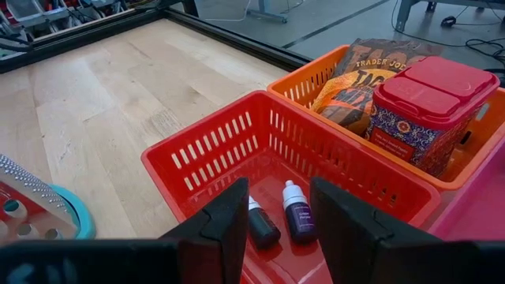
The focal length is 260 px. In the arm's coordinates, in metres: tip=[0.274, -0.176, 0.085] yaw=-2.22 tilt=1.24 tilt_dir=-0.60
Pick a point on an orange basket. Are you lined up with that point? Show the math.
Orange basket: pixel (481, 150)
Where the gripper would land if lowered straight down: (288, 270)
Offset right in the picture ≈ 0.115 m
Offset up in the picture ≈ 0.035 m
Picture right, in the arm's axes = (cos(yaw), sin(yaw)) = (cos(-2.22), sin(-2.22)) = (-0.605, -0.797)
Picture up, in the arm's axes = (-sin(yaw), cos(yaw)) = (0.797, -0.605)
Move = offset right × picture right + offset up × picture up = 0.115 × (-0.605, -0.797) + 0.035 × (0.797, -0.605) = (-0.042, -0.113) m
Target = tip + move = (0.274, -0.176) + (-0.042, -0.113) = (0.232, -0.289) m
Distance to move = √((-0.042)² + (-0.113)²) = 0.121 m
Lined up (within 0.02 m)? 0.121 ≥ 0.02, so no
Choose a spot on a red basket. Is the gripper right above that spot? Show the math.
Red basket: pixel (237, 142)
Where the gripper would land if lowered straight down: (288, 270)
Offset right in the picture ≈ -0.033 m
Offset up in the picture ≈ 0.099 m
Picture right, in the arm's axes = (cos(yaw), sin(yaw)) = (cos(-2.22), sin(-2.22)) = (-0.605, -0.797)
Picture up, in the arm's axes = (-sin(yaw), cos(yaw)) = (0.797, -0.605)
Move = offset right × picture right + offset up × picture up = -0.033 × (-0.605, -0.797) + 0.099 × (0.797, -0.605) = (0.099, -0.034) m
Target = tip + move = (0.274, -0.176) + (0.099, -0.034) = (0.373, -0.210) m
Distance to move = √(0.099² + (-0.034)²) = 0.105 m
Lined up (within 0.02 m)? 0.105 ≥ 0.02, so no
